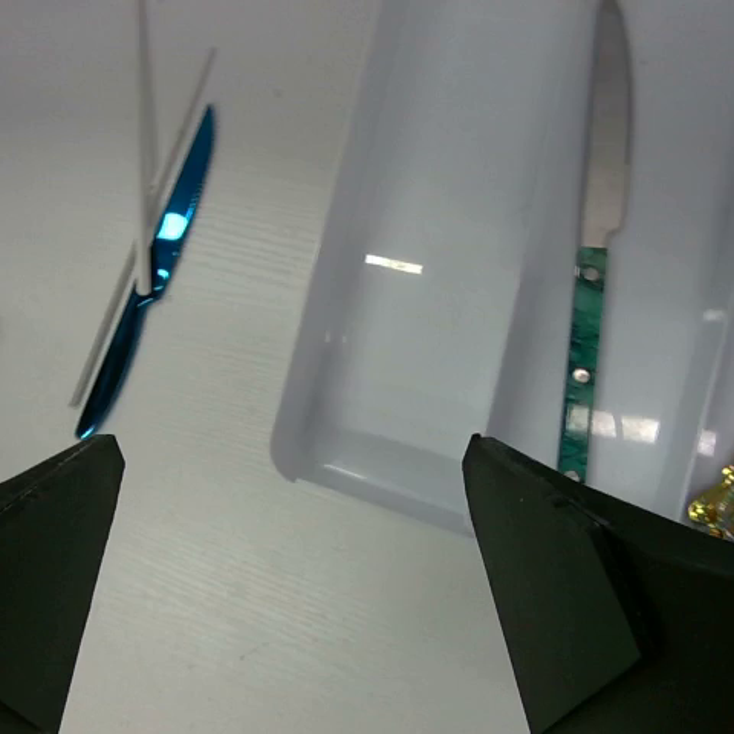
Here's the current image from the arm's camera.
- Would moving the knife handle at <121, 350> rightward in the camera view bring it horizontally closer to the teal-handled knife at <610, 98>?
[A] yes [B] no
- [A]
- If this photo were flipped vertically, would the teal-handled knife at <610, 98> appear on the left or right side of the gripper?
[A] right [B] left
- [A]
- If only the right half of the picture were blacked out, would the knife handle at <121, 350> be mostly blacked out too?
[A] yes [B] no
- [B]
